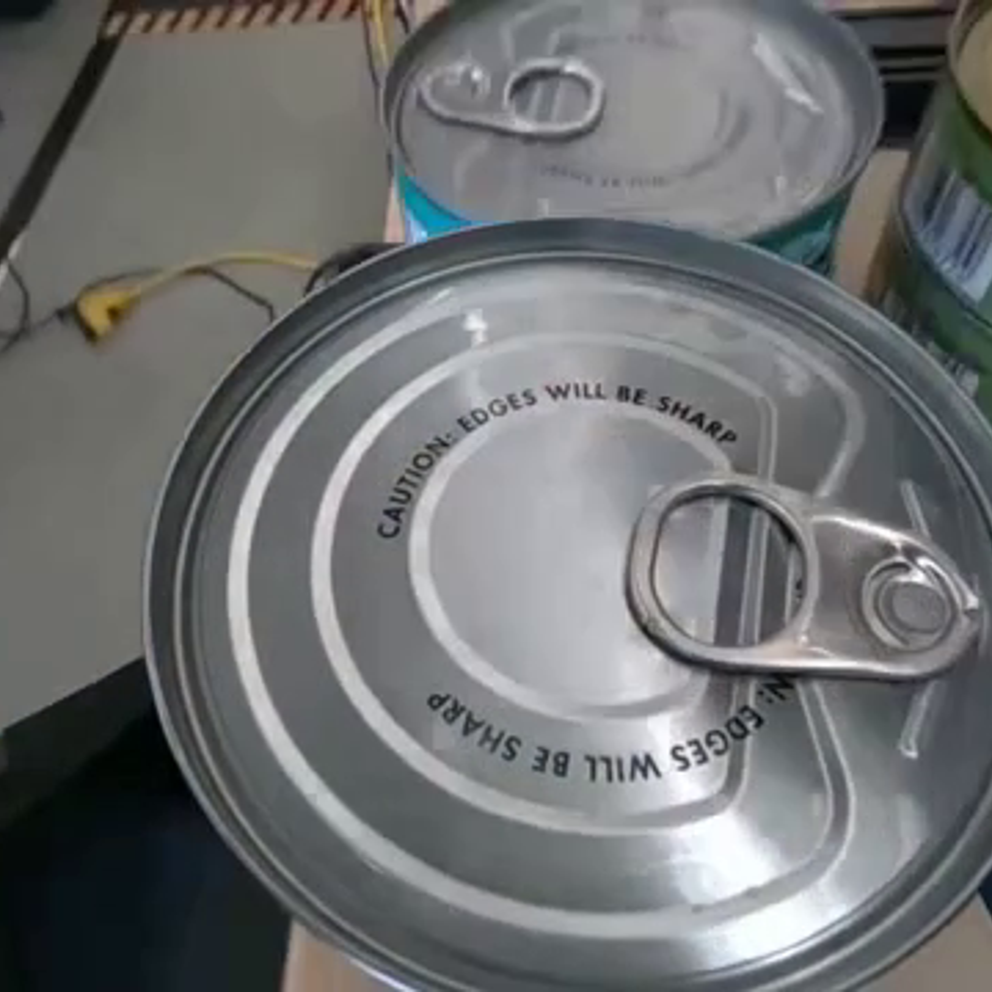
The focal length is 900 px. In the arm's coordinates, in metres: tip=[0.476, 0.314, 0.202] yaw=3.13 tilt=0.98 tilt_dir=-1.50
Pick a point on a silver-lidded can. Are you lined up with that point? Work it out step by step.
Silver-lidded can: at (607, 596)
Spot straight below the gripper: (583, 660)
Offset right in the image ≈ 0.003 m
Offset up in the image ≈ -0.007 m, after correcting for the viewing angle (in raw pixels, the point is above the landing spot)
Image right, in the arm's axes = (cos(yaw), sin(yaw)) = (cos(3.13), sin(3.13)) = (-1.000, 0.012)
Image up, in the arm's axes = (-sin(yaw), cos(yaw)) = (-0.012, -1.000)
Move = offset right * image right + offset up * image up = 0.003 * (-1.000, 0.012) + (-0.007) * (-0.012, -1.000) = (-0.003, 0.007) m
Target = tip + move = (0.476, 0.314) + (-0.003, 0.007) = (0.473, 0.321) m
Distance to move = sqrt((-0.003)^2 + 0.007^2) = 0.008 m
Lined up (within 0.02 m)? 0.008 < 0.02, so yes
